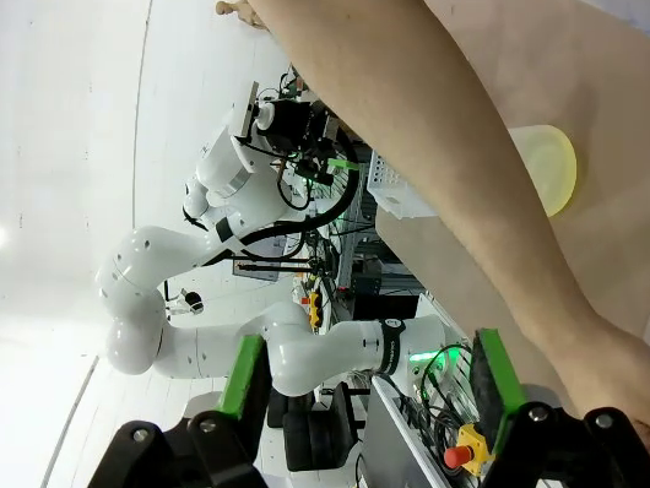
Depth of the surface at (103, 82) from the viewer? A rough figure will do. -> 3.5 meters
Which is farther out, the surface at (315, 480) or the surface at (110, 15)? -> the surface at (110, 15)
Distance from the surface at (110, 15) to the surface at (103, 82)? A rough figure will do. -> 0.6 meters
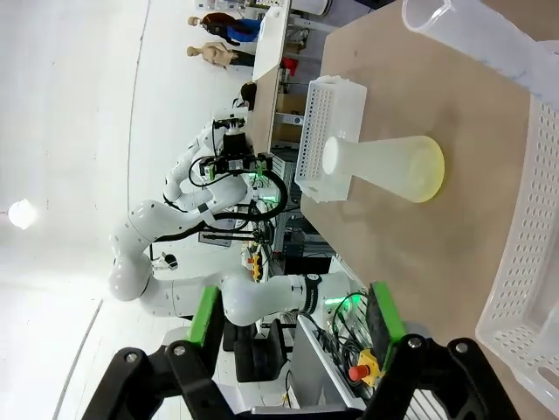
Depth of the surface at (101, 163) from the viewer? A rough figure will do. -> 3.6 meters
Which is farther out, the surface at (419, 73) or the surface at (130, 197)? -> the surface at (130, 197)
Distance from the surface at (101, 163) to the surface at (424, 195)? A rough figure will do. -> 4.1 meters
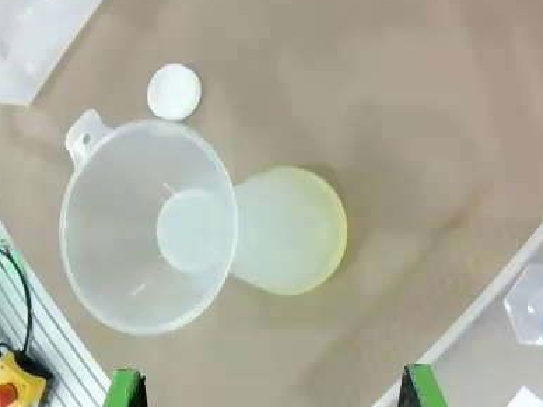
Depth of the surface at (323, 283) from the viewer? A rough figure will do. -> 0.4 meters
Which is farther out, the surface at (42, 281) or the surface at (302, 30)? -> the surface at (42, 281)
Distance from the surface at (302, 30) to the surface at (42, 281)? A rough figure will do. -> 0.4 meters
